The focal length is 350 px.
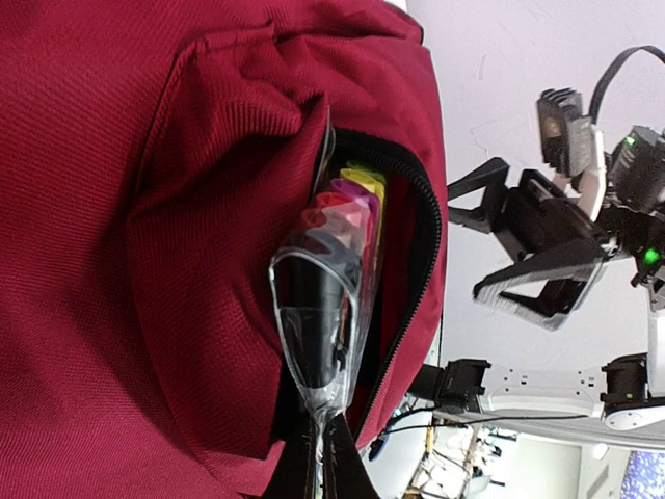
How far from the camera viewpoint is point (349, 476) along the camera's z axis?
6.1cm

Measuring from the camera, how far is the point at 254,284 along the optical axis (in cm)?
8.2

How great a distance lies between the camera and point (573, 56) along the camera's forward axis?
405mm

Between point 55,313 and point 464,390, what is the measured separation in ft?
1.77

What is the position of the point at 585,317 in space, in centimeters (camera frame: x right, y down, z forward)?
(50.7, 14.4, 54.6)

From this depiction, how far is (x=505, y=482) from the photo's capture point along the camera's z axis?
3503 millimetres

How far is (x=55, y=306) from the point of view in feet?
0.25

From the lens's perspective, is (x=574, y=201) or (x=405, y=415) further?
(x=405, y=415)

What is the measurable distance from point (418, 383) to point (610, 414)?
318 mm

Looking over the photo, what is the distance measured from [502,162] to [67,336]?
301 millimetres

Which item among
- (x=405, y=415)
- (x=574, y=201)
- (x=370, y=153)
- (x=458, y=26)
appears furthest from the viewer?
(x=405, y=415)

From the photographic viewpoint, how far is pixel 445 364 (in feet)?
2.48

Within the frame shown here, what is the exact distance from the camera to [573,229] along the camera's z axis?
0.20m

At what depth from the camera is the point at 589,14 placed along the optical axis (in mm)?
360

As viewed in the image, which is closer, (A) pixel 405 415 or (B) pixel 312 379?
(B) pixel 312 379

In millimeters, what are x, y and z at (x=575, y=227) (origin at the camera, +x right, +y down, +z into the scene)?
(167, -11, 195)

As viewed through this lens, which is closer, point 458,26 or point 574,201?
point 574,201

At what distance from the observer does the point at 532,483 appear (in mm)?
3397

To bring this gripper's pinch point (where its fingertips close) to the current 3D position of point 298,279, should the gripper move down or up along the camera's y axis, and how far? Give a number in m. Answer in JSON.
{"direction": "up", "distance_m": 0.044}

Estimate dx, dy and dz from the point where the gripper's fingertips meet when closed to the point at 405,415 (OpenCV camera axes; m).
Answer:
(0.145, 0.253, 0.472)

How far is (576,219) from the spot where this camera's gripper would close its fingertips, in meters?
0.22

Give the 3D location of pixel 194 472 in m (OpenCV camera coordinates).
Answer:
(-0.057, 0.102, 0.127)

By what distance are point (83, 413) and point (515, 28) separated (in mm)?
650

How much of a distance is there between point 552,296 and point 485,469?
302.4 centimetres

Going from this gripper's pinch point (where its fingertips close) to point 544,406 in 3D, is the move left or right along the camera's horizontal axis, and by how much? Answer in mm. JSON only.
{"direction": "right", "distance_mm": 319}

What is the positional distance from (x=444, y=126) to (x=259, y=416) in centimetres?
58.1

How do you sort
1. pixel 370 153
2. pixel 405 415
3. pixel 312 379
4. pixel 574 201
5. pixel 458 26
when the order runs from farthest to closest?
pixel 405 415 > pixel 458 26 > pixel 574 201 > pixel 370 153 > pixel 312 379
